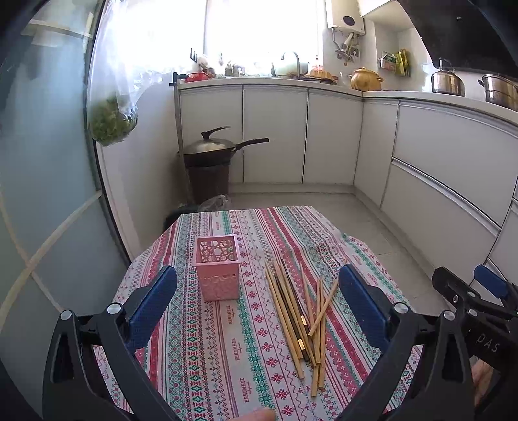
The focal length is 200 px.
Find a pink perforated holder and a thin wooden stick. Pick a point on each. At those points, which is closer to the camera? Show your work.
Pink perforated holder: at (214, 263), depth ≈ 29.5 cm
Thin wooden stick: at (272, 288), depth ≈ 37.1 cm
Comparison: 29.5 < 37.1
Closer: pink perforated holder
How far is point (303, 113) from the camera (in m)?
1.131
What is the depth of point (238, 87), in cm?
104.1
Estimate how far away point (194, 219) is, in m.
0.605
